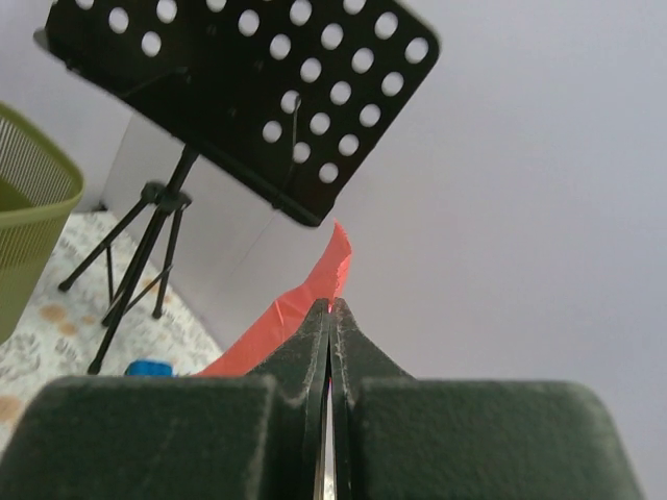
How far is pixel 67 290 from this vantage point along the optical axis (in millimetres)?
746

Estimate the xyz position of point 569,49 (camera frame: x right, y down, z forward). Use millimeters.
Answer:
(300, -262, 516)

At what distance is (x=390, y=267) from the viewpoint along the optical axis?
0.676 metres

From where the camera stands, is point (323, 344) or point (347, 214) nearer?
point (323, 344)

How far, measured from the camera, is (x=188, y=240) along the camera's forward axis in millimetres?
877

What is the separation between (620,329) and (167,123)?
637mm

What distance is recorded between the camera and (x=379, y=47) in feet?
1.495

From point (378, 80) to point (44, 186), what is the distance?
475mm

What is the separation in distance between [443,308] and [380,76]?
1.181 ft

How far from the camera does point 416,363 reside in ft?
2.227

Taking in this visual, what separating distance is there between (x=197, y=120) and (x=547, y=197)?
469mm

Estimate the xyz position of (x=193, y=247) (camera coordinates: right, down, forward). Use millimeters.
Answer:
(-300, -15, 873)

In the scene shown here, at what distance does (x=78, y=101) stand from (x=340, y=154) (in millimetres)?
597

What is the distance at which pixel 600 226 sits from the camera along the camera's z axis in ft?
1.736

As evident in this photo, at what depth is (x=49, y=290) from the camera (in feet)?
2.394

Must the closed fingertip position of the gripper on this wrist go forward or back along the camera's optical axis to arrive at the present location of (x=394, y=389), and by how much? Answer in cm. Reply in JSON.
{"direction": "back", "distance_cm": 11.5}

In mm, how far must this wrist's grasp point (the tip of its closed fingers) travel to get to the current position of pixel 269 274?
654

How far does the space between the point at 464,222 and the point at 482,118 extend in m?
0.150

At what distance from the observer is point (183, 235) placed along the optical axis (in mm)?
881

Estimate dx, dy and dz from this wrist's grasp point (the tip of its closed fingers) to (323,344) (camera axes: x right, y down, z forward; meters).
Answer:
(-0.001, 0.003, -0.048)

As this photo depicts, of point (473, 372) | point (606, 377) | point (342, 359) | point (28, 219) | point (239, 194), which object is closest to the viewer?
point (342, 359)

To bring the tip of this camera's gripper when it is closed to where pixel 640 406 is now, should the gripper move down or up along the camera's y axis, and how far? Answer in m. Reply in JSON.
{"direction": "down", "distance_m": 0.183}

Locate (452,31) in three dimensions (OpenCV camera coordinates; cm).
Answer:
(16.9, -31.8, 57.8)

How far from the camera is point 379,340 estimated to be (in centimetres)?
70.3

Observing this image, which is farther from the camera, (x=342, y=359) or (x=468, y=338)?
(x=468, y=338)

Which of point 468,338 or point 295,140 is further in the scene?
point 468,338

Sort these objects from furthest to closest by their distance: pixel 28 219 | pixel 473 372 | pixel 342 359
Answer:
pixel 473 372
pixel 28 219
pixel 342 359
